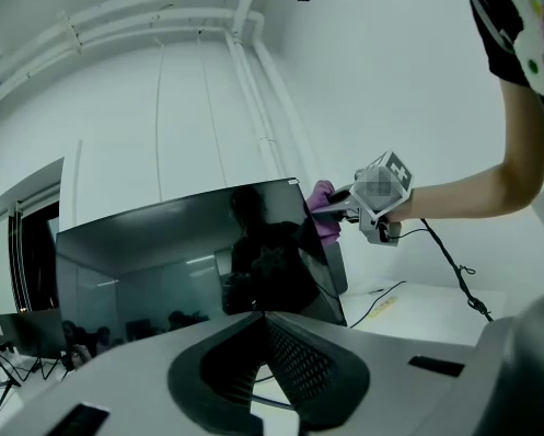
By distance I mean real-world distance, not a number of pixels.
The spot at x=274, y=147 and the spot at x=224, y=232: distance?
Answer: A straight line from the spot at x=274, y=147 to the spot at x=224, y=232 would be 0.625 m long.
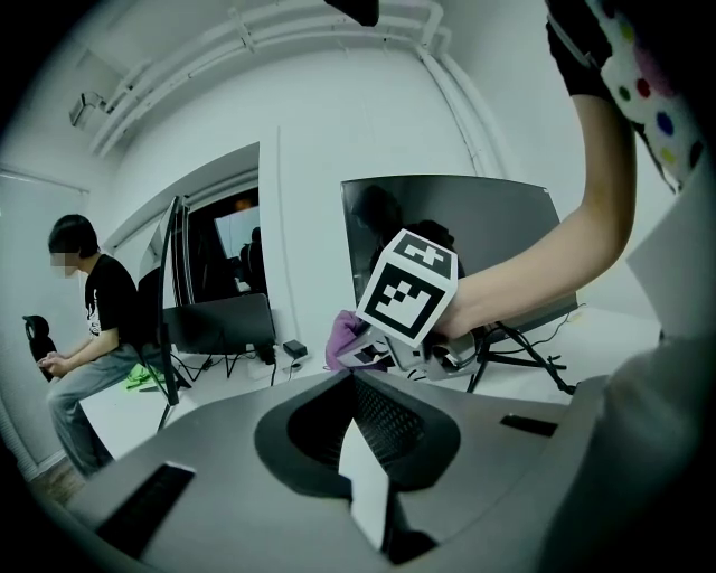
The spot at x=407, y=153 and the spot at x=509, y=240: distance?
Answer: A straight line from the spot at x=407, y=153 to the spot at x=509, y=240 would be 0.671 m long.
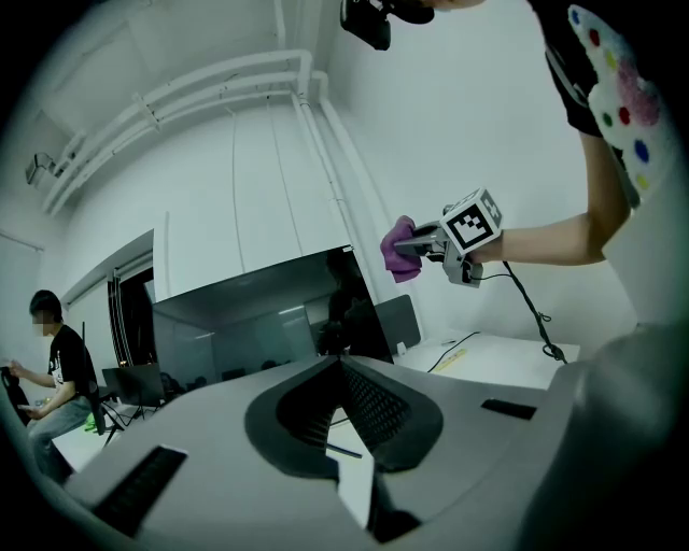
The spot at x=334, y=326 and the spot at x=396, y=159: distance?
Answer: A straight line from the spot at x=334, y=326 to the spot at x=396, y=159 would be 0.976 m long.
